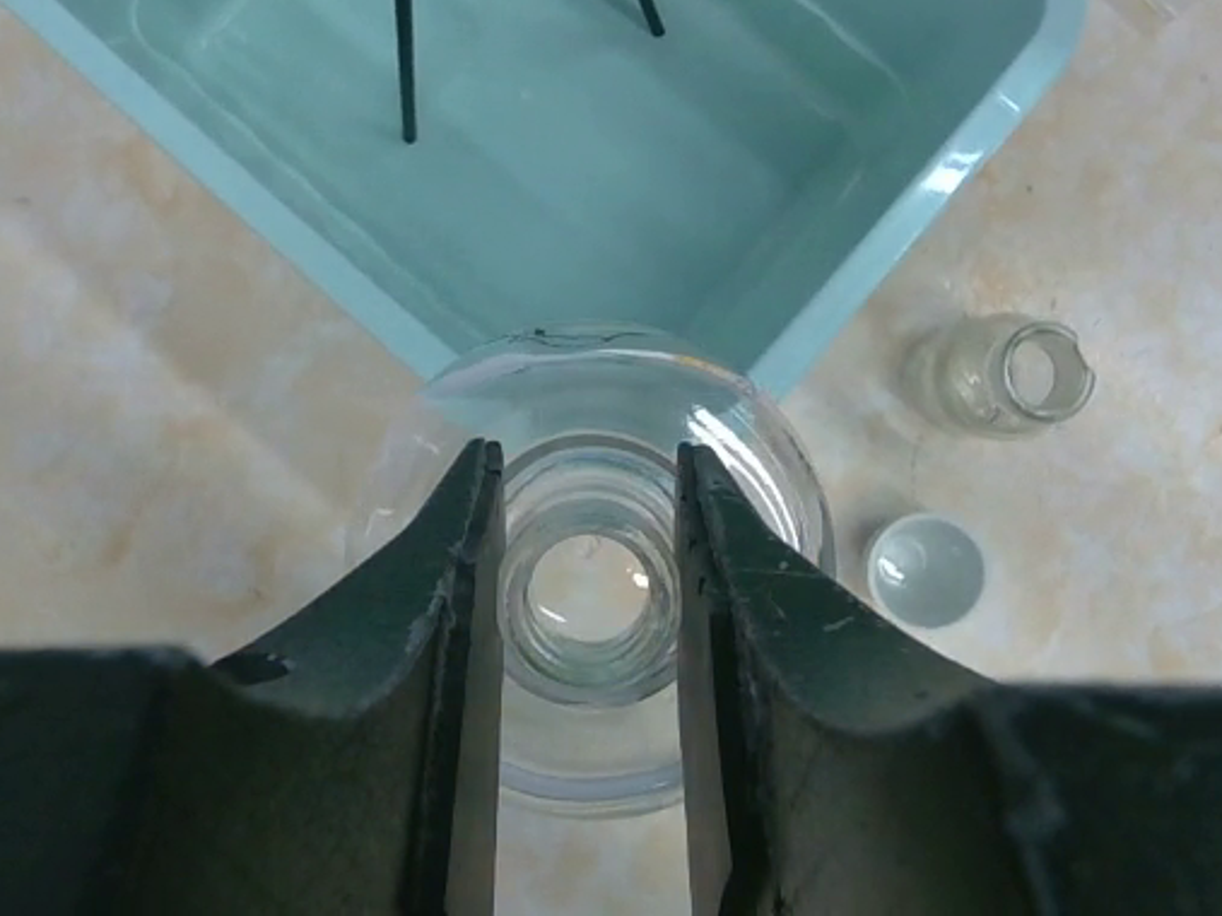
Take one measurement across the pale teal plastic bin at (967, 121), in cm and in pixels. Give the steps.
Physical span ≈ 26.8 cm
Edges: (87, 78), (1054, 78)
Span in pixels = 1054 - 87 = 967 px
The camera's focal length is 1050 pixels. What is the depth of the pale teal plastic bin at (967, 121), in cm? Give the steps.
Depth = focal length × physical span / span in pixels = 1050 × 26.8 / 967 = 29.1 cm
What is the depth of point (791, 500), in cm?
15.7
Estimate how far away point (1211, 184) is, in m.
0.434
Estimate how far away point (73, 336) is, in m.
0.426
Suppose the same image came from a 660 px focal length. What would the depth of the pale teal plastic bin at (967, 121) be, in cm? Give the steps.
Depth = focal length × physical span / span in pixels = 660 × 26.8 / 967 = 18.3 cm
